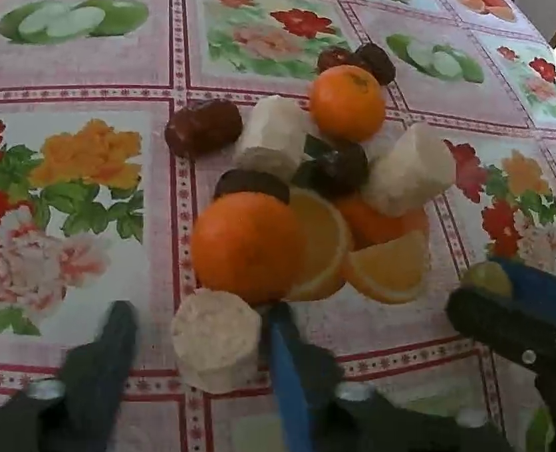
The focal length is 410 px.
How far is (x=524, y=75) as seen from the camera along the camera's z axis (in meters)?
0.283

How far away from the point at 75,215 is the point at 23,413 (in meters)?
0.084

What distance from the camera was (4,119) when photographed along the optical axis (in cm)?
14.0

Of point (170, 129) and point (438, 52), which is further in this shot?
point (438, 52)

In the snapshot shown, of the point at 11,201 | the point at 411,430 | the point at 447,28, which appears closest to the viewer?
the point at 411,430

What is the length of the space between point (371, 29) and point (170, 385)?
0.249 metres

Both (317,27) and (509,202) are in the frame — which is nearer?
(509,202)

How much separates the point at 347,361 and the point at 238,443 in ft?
0.153

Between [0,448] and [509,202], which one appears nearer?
[0,448]

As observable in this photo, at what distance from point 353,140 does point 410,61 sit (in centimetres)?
11.3

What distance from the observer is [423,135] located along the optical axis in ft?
0.495

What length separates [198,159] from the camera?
0.158 m

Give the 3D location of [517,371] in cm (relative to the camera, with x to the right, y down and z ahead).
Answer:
(11.2, 6.5, 15.4)

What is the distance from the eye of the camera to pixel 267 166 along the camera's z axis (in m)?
0.147

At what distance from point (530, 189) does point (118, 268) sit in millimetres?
229

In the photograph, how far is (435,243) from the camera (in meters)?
0.174

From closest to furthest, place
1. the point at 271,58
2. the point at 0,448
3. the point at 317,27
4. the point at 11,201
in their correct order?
the point at 0,448
the point at 11,201
the point at 271,58
the point at 317,27

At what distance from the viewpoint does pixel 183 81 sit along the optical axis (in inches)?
6.98

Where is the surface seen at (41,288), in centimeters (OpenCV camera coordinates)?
(-7.6, 2.2, 11.6)

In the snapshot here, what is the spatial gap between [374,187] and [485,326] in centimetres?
7.1

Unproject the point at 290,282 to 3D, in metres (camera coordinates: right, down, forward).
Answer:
(0.004, 0.017, 0.122)

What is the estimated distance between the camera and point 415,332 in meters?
0.149

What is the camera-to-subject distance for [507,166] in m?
0.219
